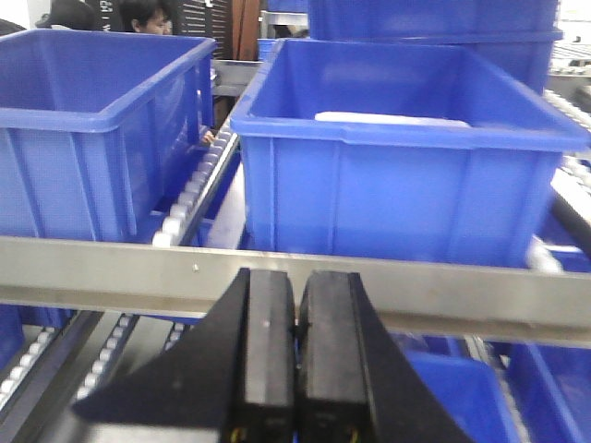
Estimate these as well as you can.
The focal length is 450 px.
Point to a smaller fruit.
not in frame
Where in the image can you see a steel rail?
(138, 272)
